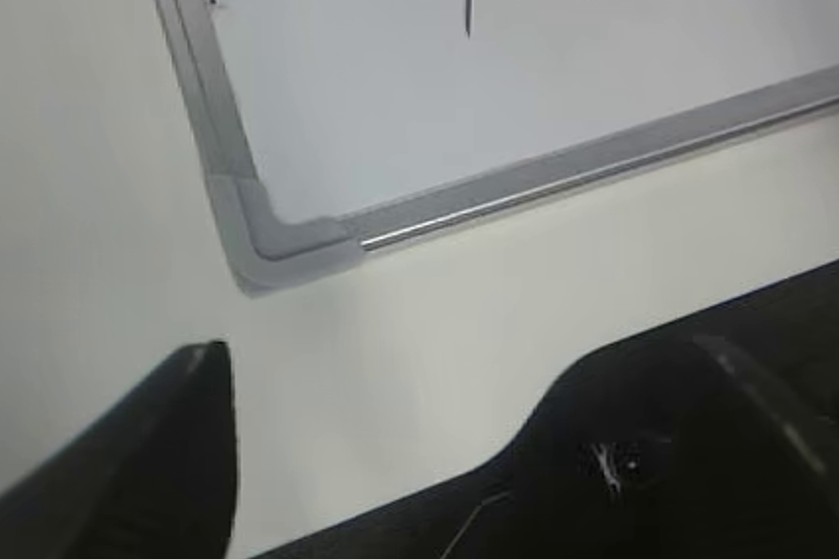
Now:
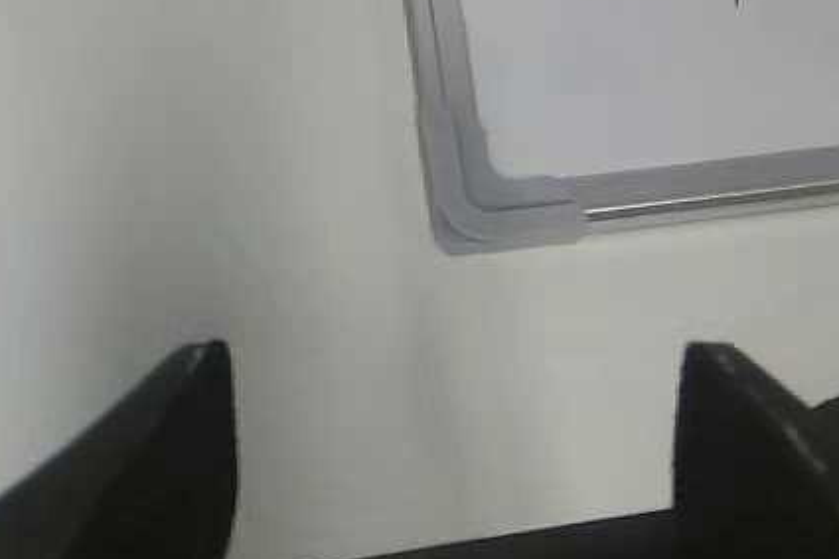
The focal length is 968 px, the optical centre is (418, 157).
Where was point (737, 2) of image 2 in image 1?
[467, 36]
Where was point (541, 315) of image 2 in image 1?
[336, 338]
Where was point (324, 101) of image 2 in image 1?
[117, 182]
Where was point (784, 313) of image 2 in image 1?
[533, 298]
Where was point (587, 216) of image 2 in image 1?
[363, 247]
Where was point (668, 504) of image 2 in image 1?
[458, 474]
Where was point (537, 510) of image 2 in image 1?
[353, 502]
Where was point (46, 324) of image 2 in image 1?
out of view
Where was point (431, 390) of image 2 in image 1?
[251, 421]
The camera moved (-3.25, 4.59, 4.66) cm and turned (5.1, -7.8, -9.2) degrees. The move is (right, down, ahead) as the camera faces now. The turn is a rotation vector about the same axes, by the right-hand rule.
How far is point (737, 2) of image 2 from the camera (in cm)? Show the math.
Match in image 1: (467, 36)
Lens distortion: small
Without the rotation = (467, 36) rotated by (-5.1, 7.8, 9.2) degrees = (612, 141)
Shift in y = 141 - 2 = 139 px
Pixels from centre = 141 - 157 = -16 px
Depth = (focal length * move down - pixels from centre * move ahead) / shift = (968 * 4.59 - (-16) * 4.66) / 139 = (4443.12 - (-74.56)) / 139 = 4517.68 / 139 = 32.5 cm
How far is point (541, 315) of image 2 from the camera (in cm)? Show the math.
Match in image 1: (336, 338)
Lens distortion: small
Without the rotation = (336, 338) rotated by (-5.1, 7.8, 9.2) degrees = (432, 422)
Shift in x = 432 - 541 = -109 px
Pixels from centre = 432 - 418 = 14 px
Depth = (focal length * move right - pixels from centre * move ahead) / shift = (968 * (-3.25) - 14 * 4.66) / (-109) = (-3146 - 65.24) / (-109) = -3211.24 / (-109) = 29.5 cm
